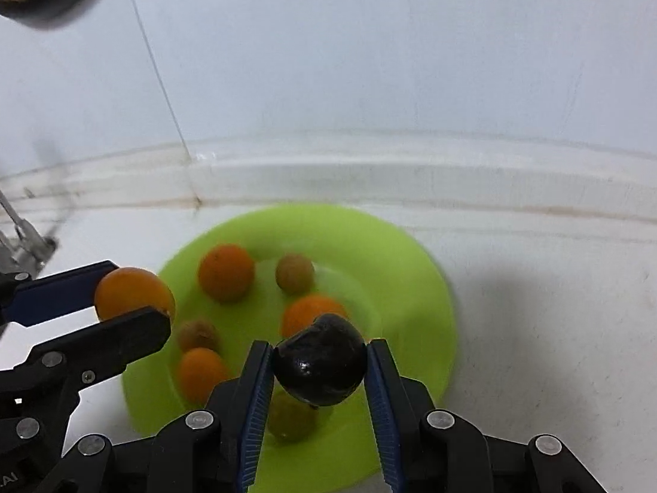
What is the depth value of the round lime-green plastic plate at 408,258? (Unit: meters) 0.244 meters, roughly.
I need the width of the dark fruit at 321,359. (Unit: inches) I'd estimate 1.2 inches.
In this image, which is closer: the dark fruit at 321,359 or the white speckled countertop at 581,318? The dark fruit is closer.
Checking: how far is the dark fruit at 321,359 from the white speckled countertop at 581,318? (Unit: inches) I'd say 8.2 inches.
